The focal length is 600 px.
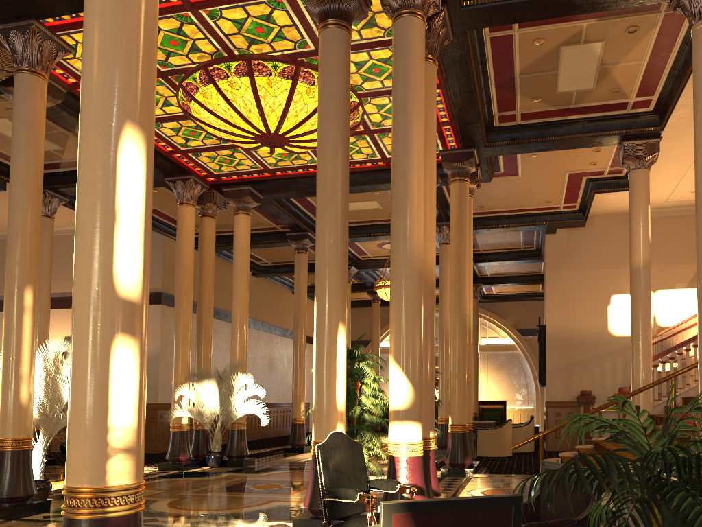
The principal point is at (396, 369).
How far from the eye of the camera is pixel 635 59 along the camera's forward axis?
854 cm

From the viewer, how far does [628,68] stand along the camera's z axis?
876 centimetres

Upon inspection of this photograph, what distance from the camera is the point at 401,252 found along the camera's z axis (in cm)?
608

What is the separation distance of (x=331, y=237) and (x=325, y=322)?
90 centimetres

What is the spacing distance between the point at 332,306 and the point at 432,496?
2403mm

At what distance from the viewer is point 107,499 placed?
9.24ft

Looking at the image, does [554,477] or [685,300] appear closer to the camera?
[554,477]

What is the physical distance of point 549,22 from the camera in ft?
25.2

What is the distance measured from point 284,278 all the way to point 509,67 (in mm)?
15734

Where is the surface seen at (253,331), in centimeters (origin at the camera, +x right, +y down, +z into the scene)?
(-524, -137, 2153)

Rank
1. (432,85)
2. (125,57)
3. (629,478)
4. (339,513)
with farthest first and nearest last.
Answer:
(432,85) > (339,513) > (125,57) > (629,478)

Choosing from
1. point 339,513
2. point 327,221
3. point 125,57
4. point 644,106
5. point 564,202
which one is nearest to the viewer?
point 125,57

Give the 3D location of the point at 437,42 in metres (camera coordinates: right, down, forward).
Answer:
(0.41, -3.88, 7.06)

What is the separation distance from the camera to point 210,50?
8235 millimetres

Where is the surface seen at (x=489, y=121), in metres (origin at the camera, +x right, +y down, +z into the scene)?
(1.52, -4.28, 10.26)

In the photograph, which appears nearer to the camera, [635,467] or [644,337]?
[635,467]

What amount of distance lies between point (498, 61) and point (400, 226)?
13.5ft

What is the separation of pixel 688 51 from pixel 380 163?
588 centimetres

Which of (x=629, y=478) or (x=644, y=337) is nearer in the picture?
(x=629, y=478)

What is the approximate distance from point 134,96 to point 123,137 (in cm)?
23

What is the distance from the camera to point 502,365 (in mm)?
27391

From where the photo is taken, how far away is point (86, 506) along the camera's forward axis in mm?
2793

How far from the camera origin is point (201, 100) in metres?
9.02
